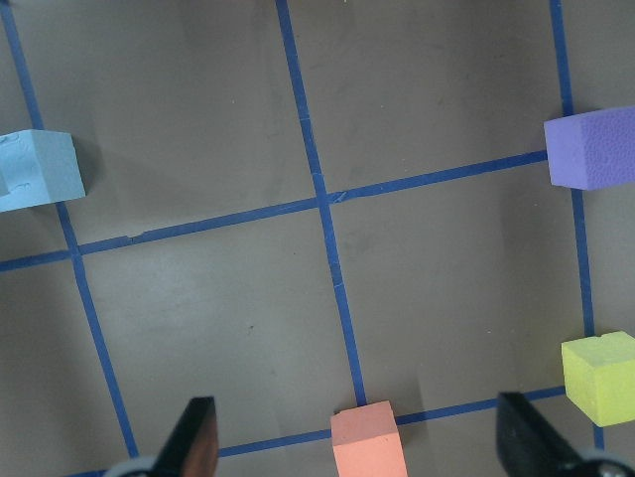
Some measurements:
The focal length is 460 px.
(1) If the end effector wanted to touch the block seen at x=367, y=442, how should it shift along each of its own axes?
Solution: right by 29 millimeters, down by 146 millimeters, forward by 228 millimeters
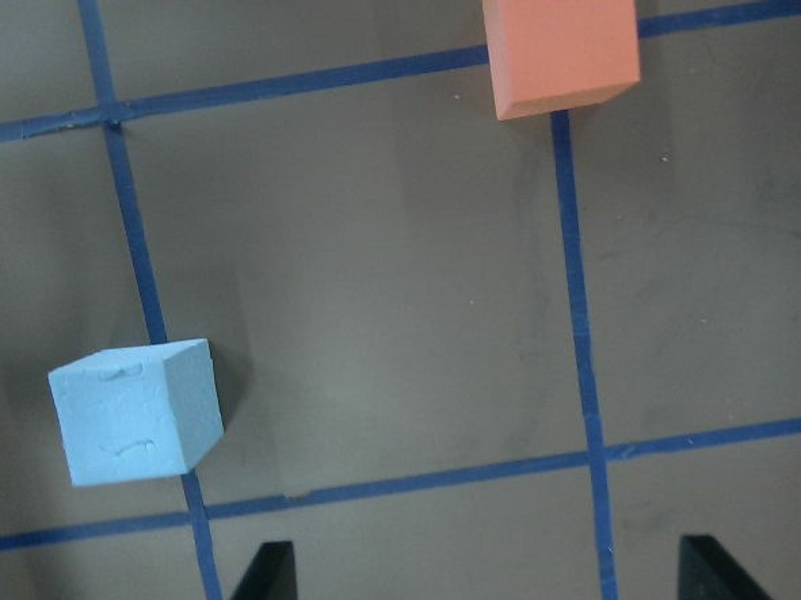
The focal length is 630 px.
(2) If the end effector wanted to touch the block seen at x=137, y=406, how should it shift along each of its own axes?
Solution: left by 156 millimeters, up by 2 millimeters, forward by 143 millimeters
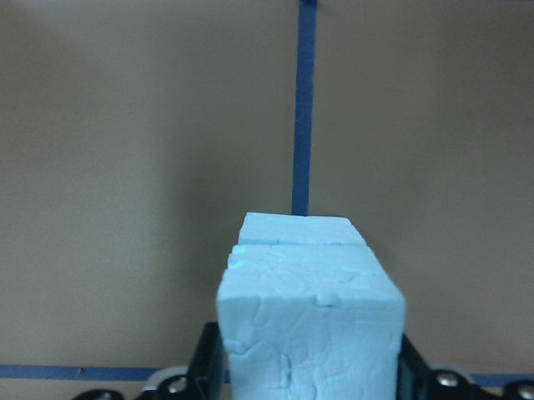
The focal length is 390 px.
(3) If the end effector wanted to touch the block seen at x=262, y=228, how should it shift along each of its own axes?
Solution: left by 16 millimeters, up by 38 millimeters, forward by 45 millimeters
